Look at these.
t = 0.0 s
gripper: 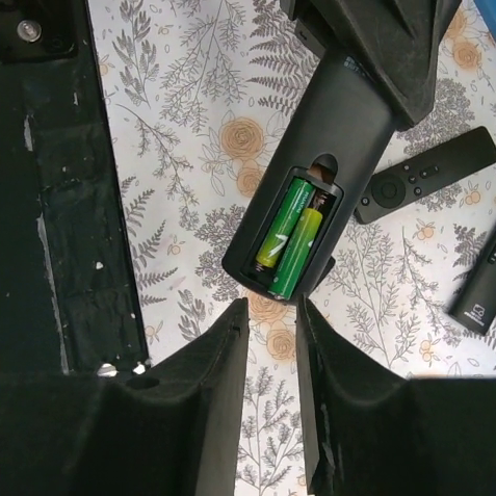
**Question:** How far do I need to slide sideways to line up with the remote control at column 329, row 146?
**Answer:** 2.5 cm right

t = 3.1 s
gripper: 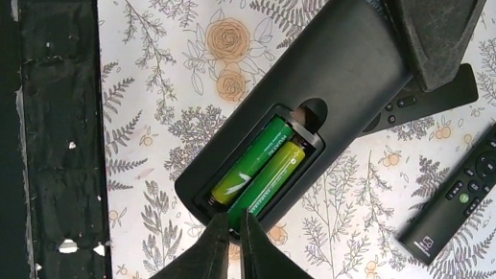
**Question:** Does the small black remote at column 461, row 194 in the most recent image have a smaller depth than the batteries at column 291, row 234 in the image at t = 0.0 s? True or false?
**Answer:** false

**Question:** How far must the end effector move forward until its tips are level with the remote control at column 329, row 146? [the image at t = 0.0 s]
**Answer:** roughly 7.4 cm

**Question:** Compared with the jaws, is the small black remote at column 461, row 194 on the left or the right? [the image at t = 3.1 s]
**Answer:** right

